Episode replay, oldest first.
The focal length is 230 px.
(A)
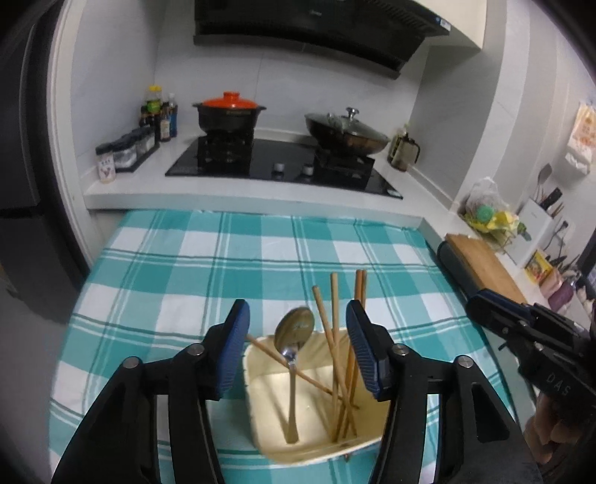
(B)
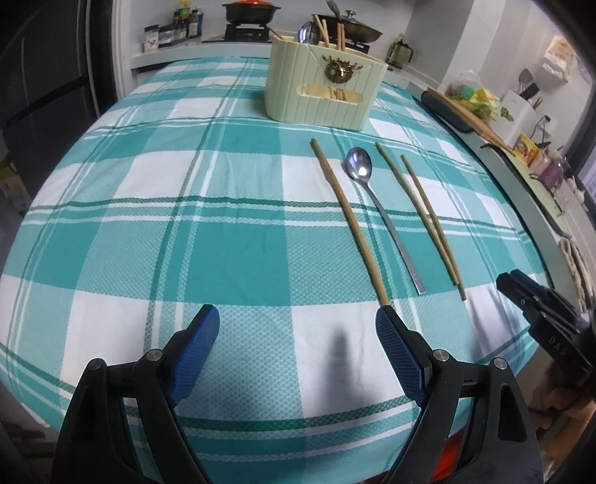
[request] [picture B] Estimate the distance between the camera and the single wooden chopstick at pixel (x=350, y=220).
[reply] About 0.201 m.
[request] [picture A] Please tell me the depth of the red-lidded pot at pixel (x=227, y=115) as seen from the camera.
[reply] About 0.591 m.
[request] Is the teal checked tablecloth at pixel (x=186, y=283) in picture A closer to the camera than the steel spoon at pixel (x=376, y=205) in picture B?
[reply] No.
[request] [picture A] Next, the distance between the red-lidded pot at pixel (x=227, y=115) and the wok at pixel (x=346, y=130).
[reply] About 0.363 m.
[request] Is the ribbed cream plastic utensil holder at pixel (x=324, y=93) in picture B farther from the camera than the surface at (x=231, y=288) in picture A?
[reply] No.
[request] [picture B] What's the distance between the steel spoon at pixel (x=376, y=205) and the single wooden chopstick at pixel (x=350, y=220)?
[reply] About 0.046 m.
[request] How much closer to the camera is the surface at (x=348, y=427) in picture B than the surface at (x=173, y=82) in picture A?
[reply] 0.600 m.
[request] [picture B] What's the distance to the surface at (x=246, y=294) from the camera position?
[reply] About 0.150 m.
